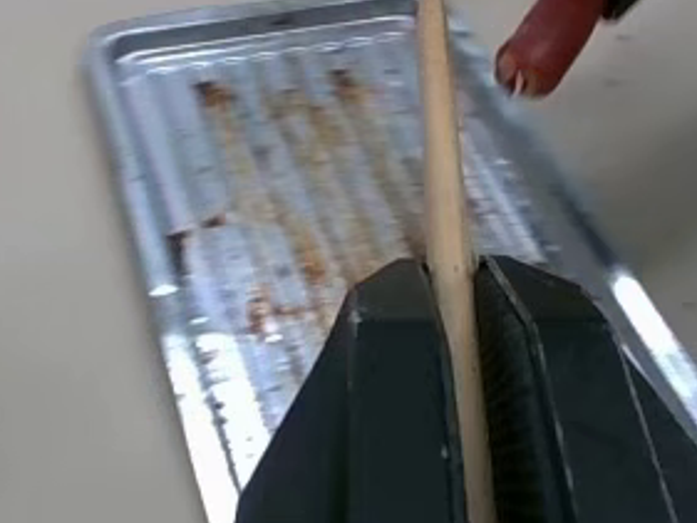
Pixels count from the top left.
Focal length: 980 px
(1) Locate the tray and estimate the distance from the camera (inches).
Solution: (150, 164), 12 inches
